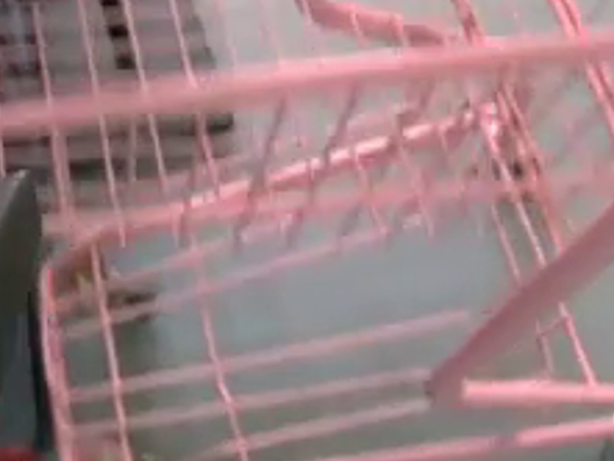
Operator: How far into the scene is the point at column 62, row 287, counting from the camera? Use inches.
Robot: 37.7in
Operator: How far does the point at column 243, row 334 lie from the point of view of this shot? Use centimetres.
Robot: 101.9cm
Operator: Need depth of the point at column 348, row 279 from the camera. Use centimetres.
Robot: 104.6cm
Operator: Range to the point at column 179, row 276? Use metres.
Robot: 1.035m
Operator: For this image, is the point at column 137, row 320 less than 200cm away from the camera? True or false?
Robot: True
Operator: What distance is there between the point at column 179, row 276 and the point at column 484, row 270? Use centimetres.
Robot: 34.7cm
